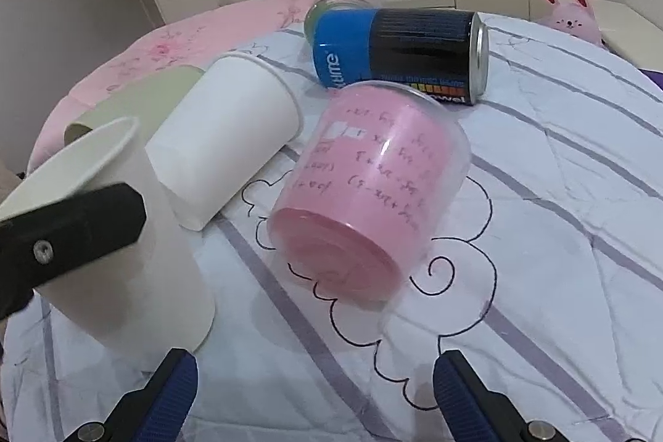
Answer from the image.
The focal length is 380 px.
How wide should I open the fingers to get around the pink cup seen at (359, 209) in cm? Answer in a sentence. Answer: I'd say 5.5 cm.
